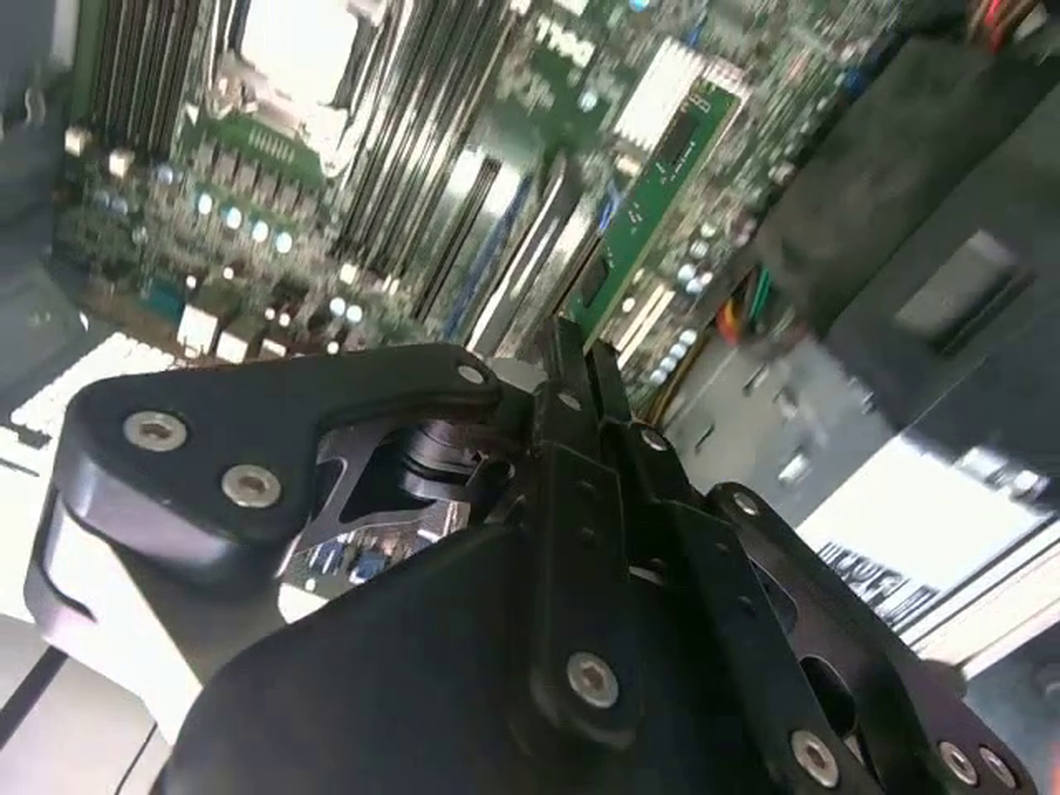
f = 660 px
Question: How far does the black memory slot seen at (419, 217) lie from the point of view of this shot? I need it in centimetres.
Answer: Around 32.1 cm

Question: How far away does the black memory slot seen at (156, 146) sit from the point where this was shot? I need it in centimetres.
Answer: Around 30.8 cm

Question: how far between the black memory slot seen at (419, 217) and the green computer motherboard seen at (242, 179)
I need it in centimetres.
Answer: Around 8.6 cm

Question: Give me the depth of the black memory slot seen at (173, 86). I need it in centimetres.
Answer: Around 29.3 cm

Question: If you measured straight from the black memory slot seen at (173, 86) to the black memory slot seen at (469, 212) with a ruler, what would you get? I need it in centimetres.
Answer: Around 14.4 cm

